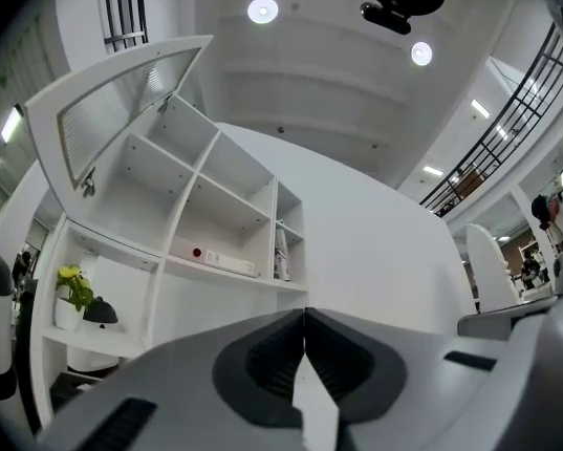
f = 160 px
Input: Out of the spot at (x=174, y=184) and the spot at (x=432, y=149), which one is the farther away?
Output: spot at (x=432, y=149)
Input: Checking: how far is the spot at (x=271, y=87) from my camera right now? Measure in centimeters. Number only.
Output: 337.2
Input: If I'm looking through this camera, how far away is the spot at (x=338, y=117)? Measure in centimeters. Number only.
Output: 393.2
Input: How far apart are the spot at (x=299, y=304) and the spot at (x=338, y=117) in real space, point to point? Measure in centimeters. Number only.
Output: 495.6
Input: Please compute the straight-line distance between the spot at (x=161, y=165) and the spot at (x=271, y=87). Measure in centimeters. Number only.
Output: 435.7
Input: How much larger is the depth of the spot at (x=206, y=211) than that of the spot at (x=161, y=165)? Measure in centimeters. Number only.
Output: 23.5
